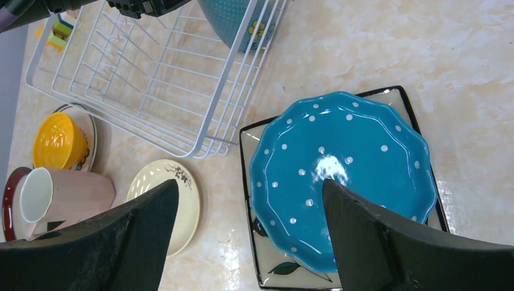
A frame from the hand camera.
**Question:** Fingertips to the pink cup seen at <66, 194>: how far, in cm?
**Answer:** Around 37.3 centimetres, I'd say.

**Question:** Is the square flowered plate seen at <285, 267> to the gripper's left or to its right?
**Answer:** Looks like right.

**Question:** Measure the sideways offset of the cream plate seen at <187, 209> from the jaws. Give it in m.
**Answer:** About 0.102 metres to the left.

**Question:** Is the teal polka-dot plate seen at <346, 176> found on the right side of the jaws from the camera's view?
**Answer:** Yes.

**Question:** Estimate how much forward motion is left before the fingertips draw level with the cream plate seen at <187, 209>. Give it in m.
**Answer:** The cream plate seen at <187, 209>: 0.106 metres.

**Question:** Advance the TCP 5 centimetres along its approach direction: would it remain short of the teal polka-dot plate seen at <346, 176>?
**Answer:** Yes.

